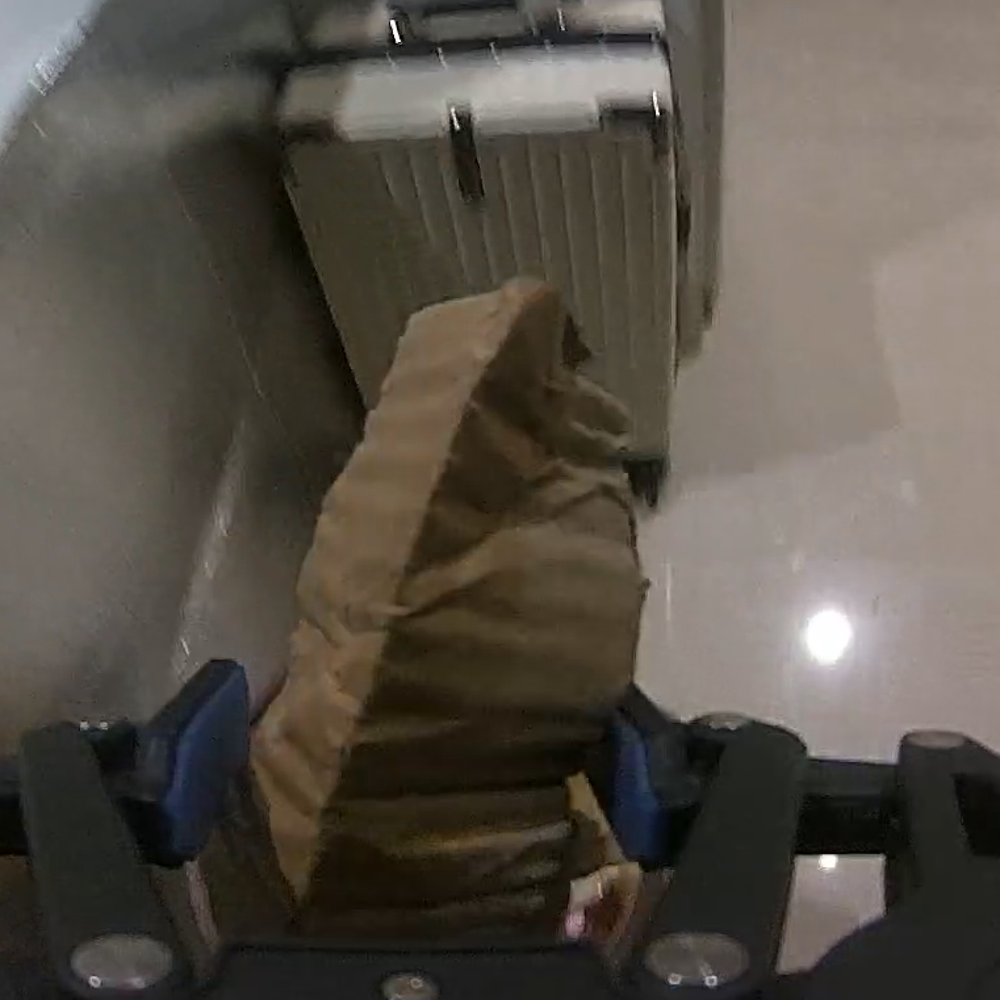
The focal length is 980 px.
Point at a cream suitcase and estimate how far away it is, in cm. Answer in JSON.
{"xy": [480, 146], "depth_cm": 77.4}
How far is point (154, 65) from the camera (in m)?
0.642
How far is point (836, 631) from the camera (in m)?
0.989
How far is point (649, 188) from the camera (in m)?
0.777
